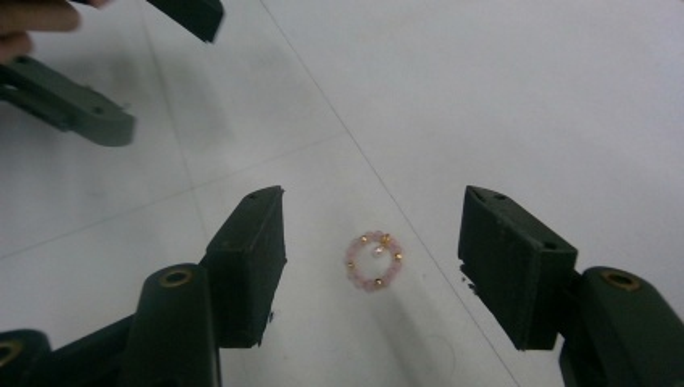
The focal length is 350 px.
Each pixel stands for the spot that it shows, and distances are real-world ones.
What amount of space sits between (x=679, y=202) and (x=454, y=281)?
0.128m

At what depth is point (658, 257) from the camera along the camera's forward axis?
6.35 inches

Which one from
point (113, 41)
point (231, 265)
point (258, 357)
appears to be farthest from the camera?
point (113, 41)

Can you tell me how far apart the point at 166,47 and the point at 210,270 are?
0.238m

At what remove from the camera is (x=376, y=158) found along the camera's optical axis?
194 mm

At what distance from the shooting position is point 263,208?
0.087 meters

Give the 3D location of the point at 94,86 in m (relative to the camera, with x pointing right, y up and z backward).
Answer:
(-0.162, 0.070, -0.229)

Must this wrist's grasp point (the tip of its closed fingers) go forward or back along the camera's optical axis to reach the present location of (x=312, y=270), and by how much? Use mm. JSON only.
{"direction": "forward", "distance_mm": 48}

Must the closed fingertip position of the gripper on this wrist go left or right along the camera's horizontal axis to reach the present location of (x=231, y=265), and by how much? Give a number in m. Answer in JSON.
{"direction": "left", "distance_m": 0.031}

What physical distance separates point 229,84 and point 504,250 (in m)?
0.203

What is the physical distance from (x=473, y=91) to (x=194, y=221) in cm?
18.3

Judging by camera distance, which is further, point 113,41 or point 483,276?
point 113,41

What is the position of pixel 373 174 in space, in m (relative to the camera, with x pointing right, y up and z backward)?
(0.017, 0.010, -0.188)

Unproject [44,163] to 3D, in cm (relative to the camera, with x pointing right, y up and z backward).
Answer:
(-16.6, 1.6, -19.4)

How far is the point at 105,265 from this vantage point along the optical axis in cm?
16.2

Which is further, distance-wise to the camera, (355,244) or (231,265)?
(355,244)

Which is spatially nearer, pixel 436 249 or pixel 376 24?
pixel 436 249

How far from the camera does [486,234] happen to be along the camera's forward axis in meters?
0.088

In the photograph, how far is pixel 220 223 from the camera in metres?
0.174

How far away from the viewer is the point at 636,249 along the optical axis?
6.43 inches

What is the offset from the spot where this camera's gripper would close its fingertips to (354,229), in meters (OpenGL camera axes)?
(-0.003, -0.011, -0.059)

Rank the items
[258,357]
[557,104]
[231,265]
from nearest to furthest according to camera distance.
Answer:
[231,265], [258,357], [557,104]

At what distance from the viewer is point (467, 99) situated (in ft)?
0.717

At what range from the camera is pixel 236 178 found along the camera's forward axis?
189 millimetres

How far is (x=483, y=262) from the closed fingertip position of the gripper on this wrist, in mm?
37

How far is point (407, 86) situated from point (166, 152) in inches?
5.96

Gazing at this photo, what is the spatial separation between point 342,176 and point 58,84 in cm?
12.3
